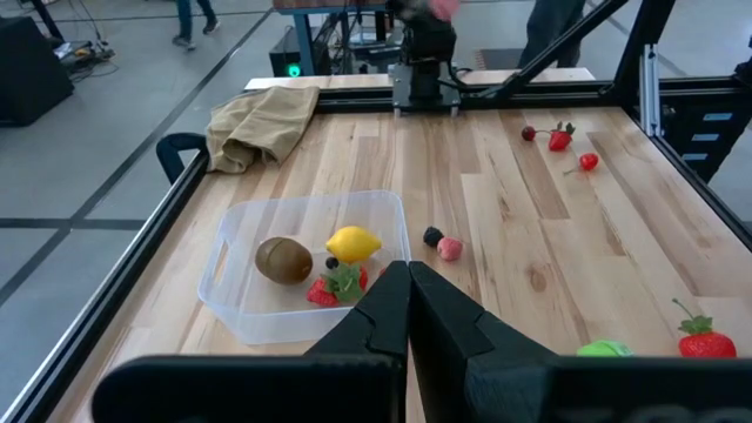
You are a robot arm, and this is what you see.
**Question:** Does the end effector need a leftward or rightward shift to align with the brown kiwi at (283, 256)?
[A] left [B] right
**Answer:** [A]

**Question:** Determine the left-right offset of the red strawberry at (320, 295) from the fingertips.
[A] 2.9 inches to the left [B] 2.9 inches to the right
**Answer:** [A]

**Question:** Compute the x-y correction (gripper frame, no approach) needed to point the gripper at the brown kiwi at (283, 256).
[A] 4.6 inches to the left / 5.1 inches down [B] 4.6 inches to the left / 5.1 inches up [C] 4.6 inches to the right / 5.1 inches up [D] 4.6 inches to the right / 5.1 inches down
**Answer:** [A]

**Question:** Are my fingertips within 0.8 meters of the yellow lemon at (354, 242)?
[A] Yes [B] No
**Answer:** [A]

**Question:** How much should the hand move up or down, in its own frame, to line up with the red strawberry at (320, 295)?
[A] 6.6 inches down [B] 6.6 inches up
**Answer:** [A]

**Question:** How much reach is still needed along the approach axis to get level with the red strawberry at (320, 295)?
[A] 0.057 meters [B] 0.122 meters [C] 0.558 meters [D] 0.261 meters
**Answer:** [D]

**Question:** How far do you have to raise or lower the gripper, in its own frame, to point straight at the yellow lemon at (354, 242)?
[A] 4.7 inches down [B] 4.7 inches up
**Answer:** [A]

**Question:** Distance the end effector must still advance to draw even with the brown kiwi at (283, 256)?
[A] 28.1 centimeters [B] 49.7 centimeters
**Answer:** [A]

